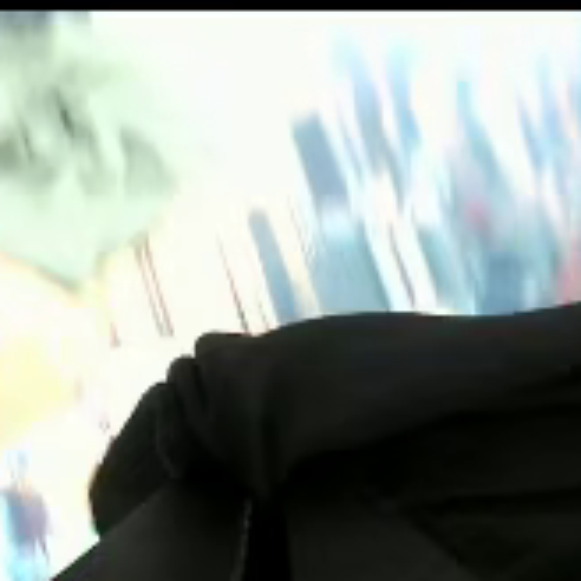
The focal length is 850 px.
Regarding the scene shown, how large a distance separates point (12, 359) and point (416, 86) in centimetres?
46.6

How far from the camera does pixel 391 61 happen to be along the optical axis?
86.3 centimetres

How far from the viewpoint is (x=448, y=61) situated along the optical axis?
869mm

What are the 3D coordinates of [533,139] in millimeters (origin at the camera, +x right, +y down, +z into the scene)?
(233, -145, 834)

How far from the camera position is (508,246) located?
30.71 inches

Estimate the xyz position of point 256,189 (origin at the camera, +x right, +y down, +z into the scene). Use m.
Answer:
(-0.031, -0.093, 0.788)

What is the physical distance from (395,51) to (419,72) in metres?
0.034

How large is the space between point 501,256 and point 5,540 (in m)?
0.484

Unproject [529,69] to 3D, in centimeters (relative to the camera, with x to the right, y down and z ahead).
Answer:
(24.0, -22.2, 87.2)

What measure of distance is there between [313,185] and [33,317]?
28.0 cm

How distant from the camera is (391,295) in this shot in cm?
75.2

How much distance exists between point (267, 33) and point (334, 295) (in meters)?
0.289

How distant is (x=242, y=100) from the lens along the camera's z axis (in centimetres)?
82.4

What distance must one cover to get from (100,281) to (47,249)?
52 millimetres

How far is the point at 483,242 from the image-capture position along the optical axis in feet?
2.561

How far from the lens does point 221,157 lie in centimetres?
79.9

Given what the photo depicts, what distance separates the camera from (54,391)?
0.692m

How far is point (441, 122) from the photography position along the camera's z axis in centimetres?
83.8
